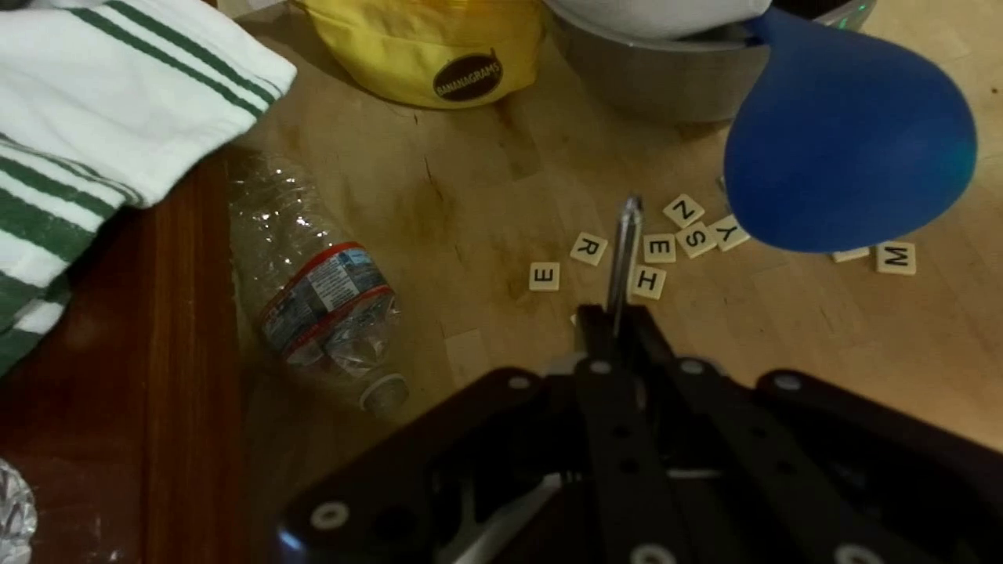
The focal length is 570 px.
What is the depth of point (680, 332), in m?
0.334
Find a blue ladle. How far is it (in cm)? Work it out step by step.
Pixel: (851, 150)
Edges: (835, 251), (869, 37)
Span in pixels = √((869 − 835)² + (251 − 37)²) = 217 px
True span ≈ 7.7 cm
Depth = focal length × true span ÷ span in pixels = 570 × 7.7 ÷ 217 = 20.2 cm
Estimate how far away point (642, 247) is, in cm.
35.7
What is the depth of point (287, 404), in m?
0.360
